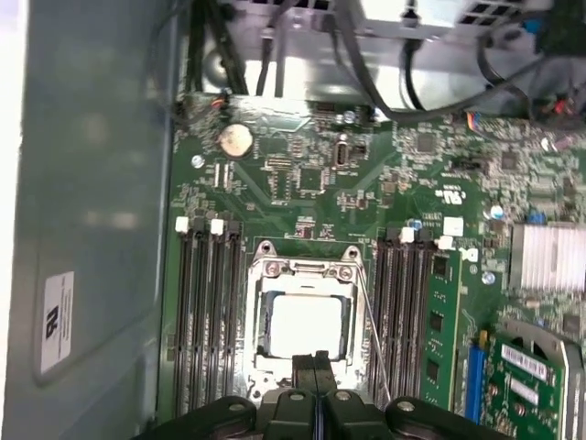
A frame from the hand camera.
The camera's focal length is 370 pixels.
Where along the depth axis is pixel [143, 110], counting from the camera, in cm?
roughly 18.1 cm
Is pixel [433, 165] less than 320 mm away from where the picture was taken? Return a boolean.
true
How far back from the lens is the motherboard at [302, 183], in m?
roughly 0.233 m
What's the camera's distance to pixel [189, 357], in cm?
roughly 22.7 cm
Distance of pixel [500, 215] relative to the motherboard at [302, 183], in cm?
roughly 13.1 cm
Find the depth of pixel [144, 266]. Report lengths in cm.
roughly 19.9 cm
